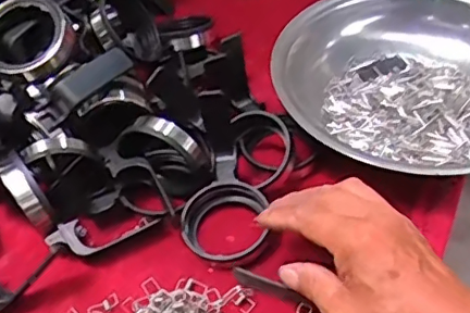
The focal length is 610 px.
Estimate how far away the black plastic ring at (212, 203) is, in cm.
47.9
